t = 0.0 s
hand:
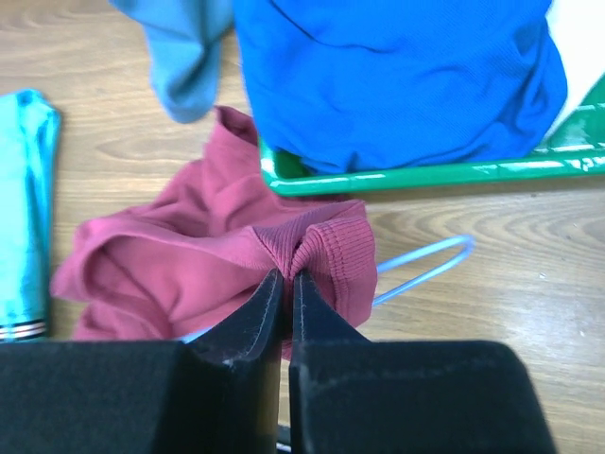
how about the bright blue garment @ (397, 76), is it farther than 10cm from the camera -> Yes
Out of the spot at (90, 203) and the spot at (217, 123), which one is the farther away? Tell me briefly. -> Looks like the spot at (90, 203).
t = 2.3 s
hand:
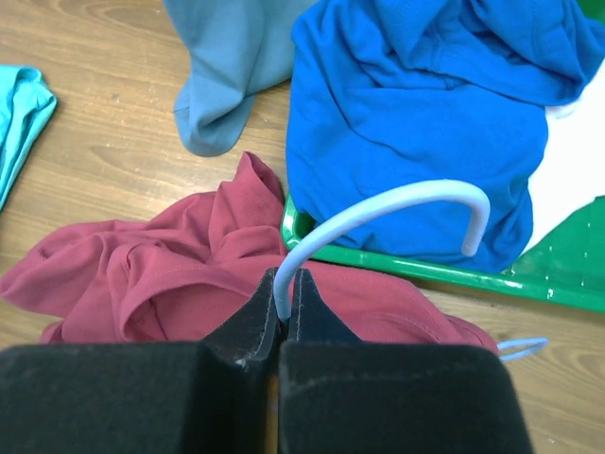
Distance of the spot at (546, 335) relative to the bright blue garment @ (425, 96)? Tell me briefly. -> Around 22cm.
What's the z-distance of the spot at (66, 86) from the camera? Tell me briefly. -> Approximately 38cm.
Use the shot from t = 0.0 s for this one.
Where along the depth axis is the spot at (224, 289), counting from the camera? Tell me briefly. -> Roughly 29cm from the viewpoint.
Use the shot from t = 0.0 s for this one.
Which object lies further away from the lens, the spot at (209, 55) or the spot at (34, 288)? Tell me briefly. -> Farther: the spot at (34, 288)
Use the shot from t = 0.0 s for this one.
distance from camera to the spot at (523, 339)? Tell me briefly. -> 26cm, roughly.
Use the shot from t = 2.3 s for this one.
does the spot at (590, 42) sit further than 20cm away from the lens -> Yes
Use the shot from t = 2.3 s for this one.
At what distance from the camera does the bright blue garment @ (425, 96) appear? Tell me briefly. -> About 29cm from the camera.
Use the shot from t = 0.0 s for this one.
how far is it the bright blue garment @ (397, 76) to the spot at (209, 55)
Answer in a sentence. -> I'd say 18cm.
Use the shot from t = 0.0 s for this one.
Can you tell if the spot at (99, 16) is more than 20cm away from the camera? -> Yes
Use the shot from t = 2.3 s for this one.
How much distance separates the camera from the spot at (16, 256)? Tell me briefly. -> Depth: 36cm.
